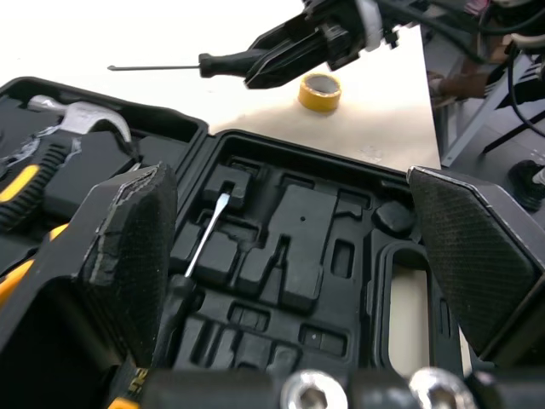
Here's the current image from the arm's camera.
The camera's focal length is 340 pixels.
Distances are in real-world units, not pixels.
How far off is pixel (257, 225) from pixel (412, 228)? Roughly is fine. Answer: 5 in.
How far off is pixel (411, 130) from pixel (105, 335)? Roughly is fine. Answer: 15 in.
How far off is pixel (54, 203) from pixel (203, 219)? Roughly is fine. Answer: 4 in.
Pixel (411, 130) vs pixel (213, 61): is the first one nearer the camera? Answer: Nope.
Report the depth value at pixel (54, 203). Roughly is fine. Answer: 9 in.
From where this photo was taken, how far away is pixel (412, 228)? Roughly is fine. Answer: 10 in.
